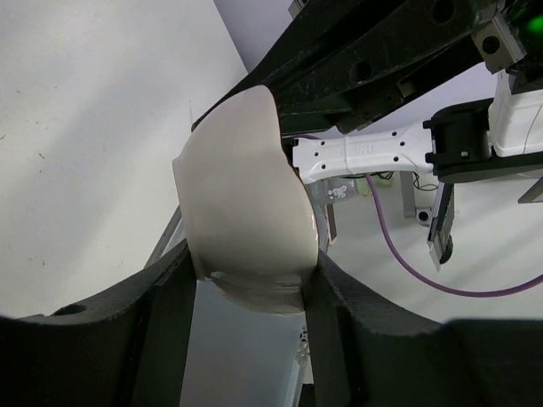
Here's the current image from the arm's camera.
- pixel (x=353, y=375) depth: 6.1 cm.
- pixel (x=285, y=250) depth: 11.2 cm.
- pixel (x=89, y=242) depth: 38.3 cm.
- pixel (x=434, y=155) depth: 44.8 cm.
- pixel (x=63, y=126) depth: 36.6 cm.
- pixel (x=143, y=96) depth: 47.1 cm.
